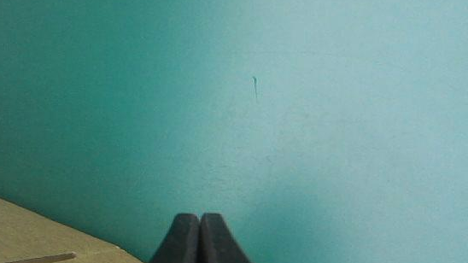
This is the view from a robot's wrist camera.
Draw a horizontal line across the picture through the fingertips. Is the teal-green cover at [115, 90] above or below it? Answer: Above
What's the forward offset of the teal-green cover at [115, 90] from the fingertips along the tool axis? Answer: 8.2 inches
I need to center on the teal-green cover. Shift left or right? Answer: Left
